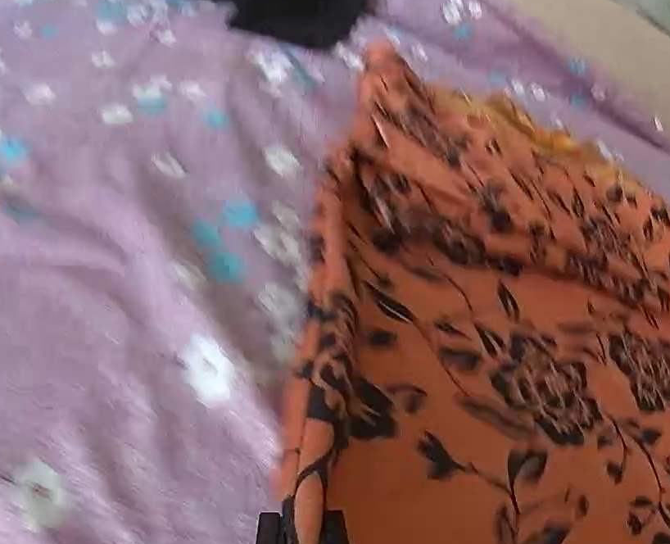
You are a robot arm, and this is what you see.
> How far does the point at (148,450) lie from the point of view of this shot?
6.7 in
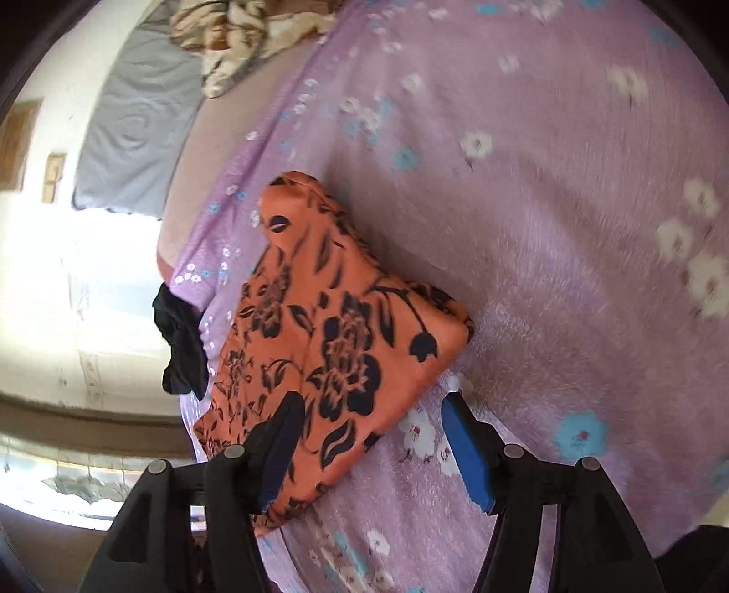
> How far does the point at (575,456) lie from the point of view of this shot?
3.1 in
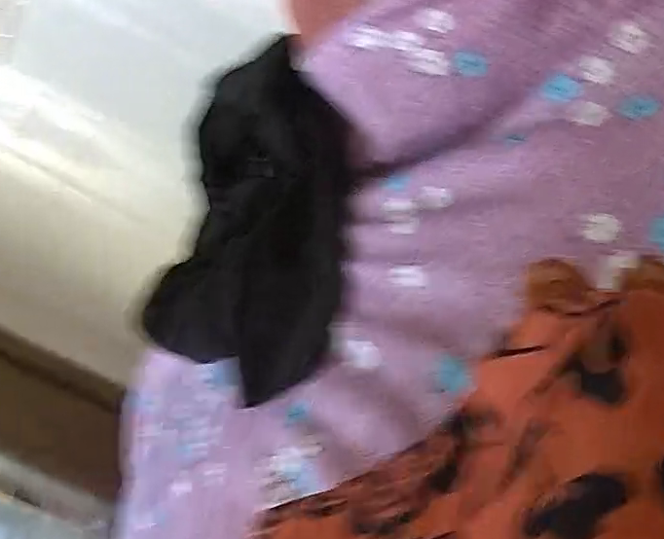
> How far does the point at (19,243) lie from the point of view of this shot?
41.1 in
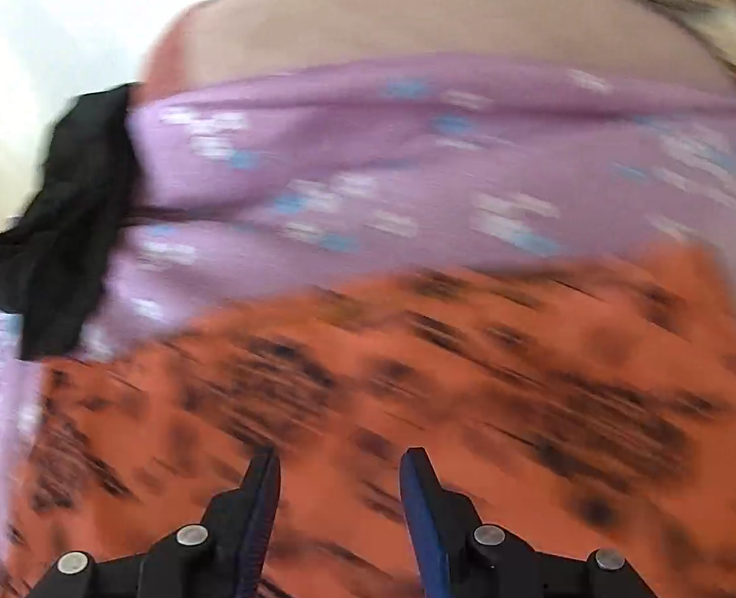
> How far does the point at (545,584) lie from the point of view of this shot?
2.5 in
